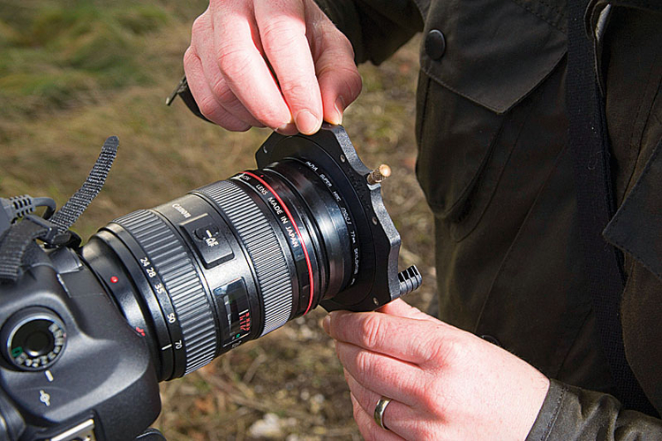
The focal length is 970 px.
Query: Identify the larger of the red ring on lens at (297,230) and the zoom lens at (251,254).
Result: The zoom lens
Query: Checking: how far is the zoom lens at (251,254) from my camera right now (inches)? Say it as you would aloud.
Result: Nineteen inches
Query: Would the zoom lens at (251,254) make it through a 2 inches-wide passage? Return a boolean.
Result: False
